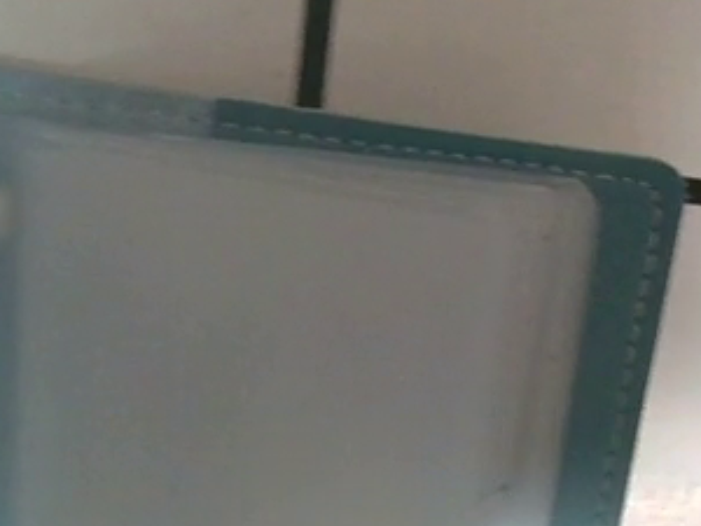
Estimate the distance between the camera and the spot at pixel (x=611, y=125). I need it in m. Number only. 0.131
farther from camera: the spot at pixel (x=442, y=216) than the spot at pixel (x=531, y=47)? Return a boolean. false
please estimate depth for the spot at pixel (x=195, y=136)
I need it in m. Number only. 0.111
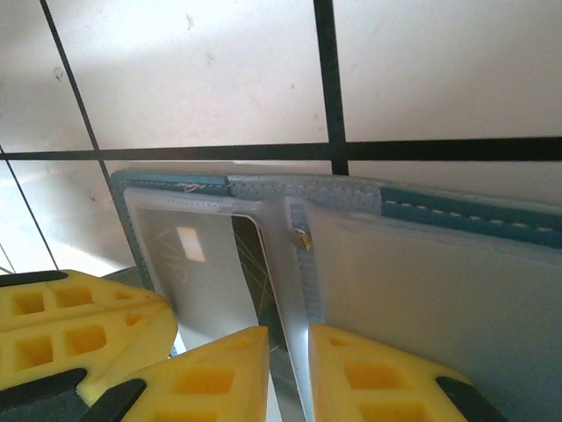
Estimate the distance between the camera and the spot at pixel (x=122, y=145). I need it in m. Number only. 0.119
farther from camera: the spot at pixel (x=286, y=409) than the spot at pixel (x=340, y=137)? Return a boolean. true
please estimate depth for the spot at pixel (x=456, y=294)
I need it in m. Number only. 0.065
